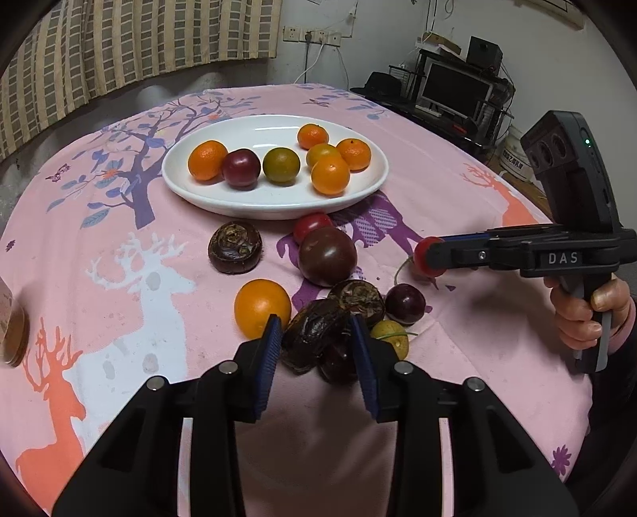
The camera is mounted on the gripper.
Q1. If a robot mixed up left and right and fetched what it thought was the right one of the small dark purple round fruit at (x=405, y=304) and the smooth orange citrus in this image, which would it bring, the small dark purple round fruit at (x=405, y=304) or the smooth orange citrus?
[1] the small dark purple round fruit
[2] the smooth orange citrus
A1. 2

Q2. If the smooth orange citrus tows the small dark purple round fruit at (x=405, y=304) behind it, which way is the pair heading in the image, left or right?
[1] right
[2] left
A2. 2

